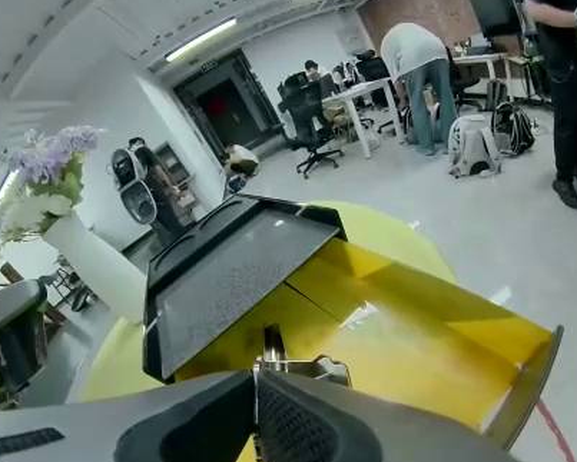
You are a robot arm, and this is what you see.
From the viewpoint of this photo, pixel (257, 239) is 9.6 inches away.
In this image, the depth of pixel (148, 384) is roughly 8.1 inches.
Checking pixel (318, 120) against pixel (169, 106), the one with less depth is pixel (318, 120).
